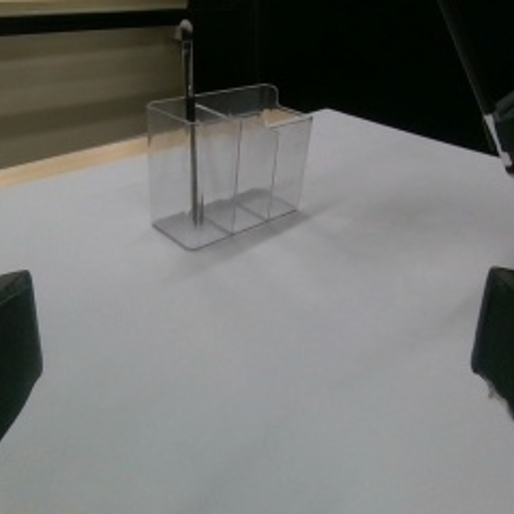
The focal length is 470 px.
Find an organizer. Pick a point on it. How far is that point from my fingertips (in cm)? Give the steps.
Where the fingertips would meet: pixel (249, 288), depth ≈ 11.4 cm
Organizer: pixel (230, 155), depth ≈ 33.7 cm
Forward = object depth - fingertip depth = 33.7 - 11.4 = 22.3 cm
Right of the fingertips ≈ 0.5 cm
Down from the fingertips ≈ -8.2 cm
Straight-line distance = sqrt(forward^2 + right^2 + down^2) = sqrt(22.3^2 + 0.5^2 + (-8.2)^2) = 23.8 cm
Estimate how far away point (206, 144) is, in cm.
31.8
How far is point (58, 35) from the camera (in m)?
1.44
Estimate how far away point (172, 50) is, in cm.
173.0
